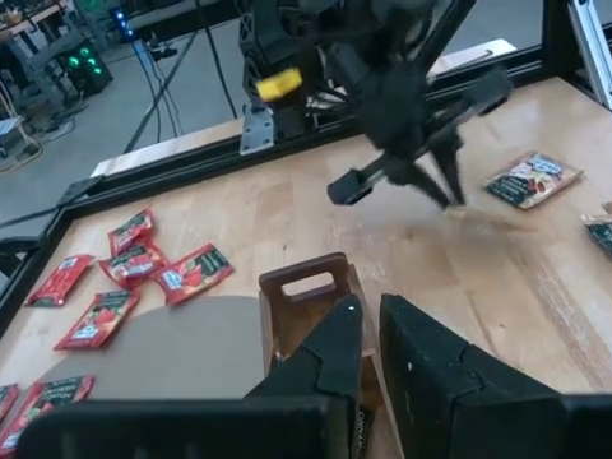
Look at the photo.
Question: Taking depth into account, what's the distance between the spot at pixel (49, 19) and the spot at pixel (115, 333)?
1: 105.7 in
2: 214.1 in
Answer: 2

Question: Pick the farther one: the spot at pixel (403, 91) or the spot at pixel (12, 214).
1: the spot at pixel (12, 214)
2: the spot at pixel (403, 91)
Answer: 1

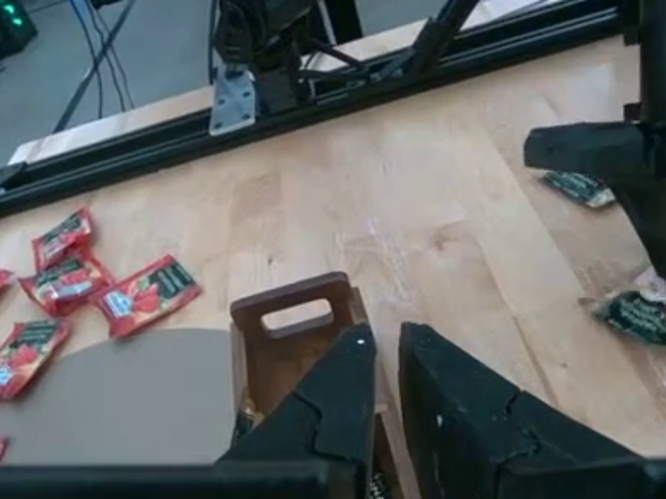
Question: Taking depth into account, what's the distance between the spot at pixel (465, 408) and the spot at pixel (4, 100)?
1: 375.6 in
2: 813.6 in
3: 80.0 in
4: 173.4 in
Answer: 4

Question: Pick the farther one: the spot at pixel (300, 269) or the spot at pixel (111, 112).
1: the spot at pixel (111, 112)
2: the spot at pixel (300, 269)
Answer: 1

